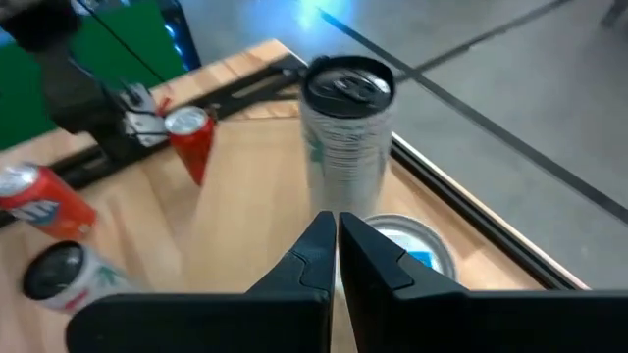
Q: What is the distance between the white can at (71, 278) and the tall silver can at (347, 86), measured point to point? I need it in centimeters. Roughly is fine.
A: The direct distance between the white can at (71, 278) and the tall silver can at (347, 86) works out to 28 cm.
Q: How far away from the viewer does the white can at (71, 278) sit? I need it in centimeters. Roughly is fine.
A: The camera sees the white can at (71, 278) at a depth of 27 cm.
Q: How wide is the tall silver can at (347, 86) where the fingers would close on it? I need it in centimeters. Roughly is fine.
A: The tall silver can at (347, 86) has a width of 5 cm.
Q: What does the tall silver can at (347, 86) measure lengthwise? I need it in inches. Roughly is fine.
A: The longest measurement of the tall silver can at (347, 86) is around 4 in.
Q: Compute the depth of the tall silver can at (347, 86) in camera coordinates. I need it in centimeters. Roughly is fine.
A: The depth of the tall silver can at (347, 86) is 17 cm.
